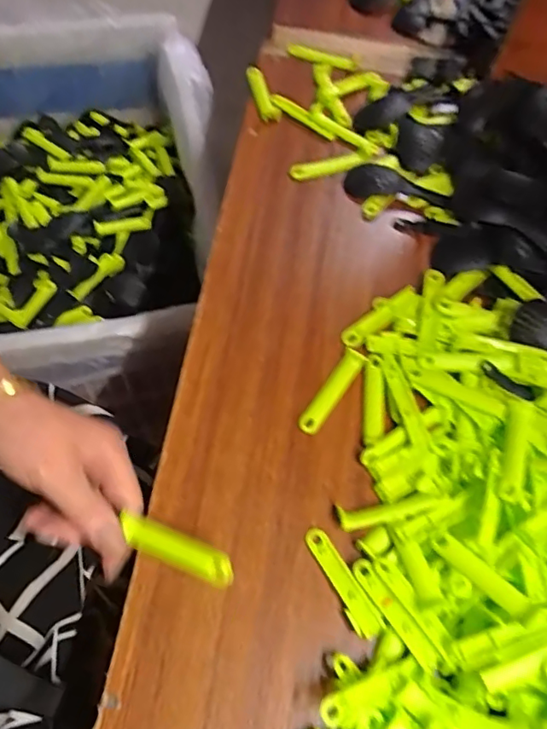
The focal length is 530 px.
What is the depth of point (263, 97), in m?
0.527
